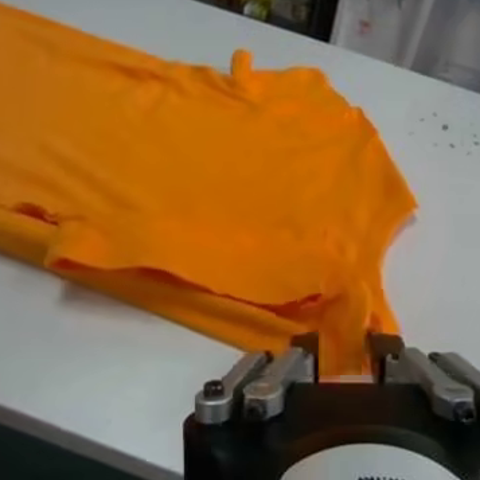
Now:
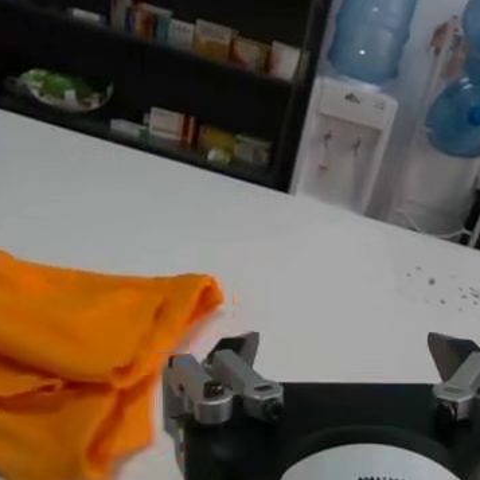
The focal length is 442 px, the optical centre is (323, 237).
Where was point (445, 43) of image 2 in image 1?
out of view
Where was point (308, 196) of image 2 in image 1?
[347, 56]
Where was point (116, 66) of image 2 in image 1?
out of view
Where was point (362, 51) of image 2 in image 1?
out of view
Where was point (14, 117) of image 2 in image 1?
out of view
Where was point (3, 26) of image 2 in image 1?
out of view
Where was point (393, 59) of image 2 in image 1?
out of view
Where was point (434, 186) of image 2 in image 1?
out of view
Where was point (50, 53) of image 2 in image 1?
out of view
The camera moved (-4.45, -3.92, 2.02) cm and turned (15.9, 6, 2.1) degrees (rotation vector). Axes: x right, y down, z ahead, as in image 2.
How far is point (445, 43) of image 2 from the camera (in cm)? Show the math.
Same point in image 1: out of view, so can't triangulate
Depth by eye ≈ 145.5 cm
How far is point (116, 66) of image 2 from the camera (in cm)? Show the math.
Same point in image 1: out of view, so can't triangulate
Depth by eye ≈ 189.7 cm
